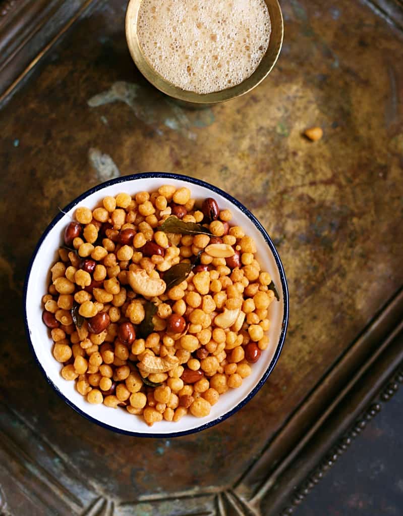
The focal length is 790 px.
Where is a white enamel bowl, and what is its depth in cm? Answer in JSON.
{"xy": [119, 414], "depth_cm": 43.2}
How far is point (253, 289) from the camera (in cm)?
43.6
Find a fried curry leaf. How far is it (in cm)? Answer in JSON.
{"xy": [182, 227], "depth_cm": 42.9}
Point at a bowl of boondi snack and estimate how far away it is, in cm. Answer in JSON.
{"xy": [156, 304], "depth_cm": 41.8}
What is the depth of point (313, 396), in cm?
50.0
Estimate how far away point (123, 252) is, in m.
0.420
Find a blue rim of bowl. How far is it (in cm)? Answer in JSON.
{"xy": [260, 229], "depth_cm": 43.8}
